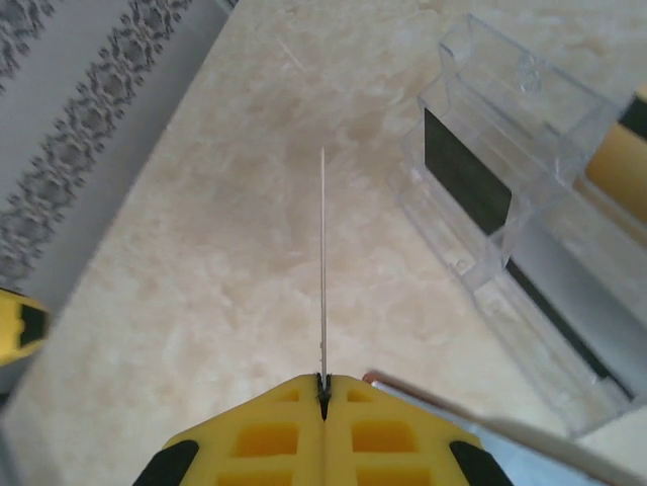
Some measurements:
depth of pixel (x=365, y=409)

Approx. 0.073m

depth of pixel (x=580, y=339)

Approx. 0.190m

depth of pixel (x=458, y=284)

Approx. 0.273m

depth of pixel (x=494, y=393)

Approx. 0.237m

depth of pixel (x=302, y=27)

Approx. 0.490m

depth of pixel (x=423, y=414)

Approx. 0.072m

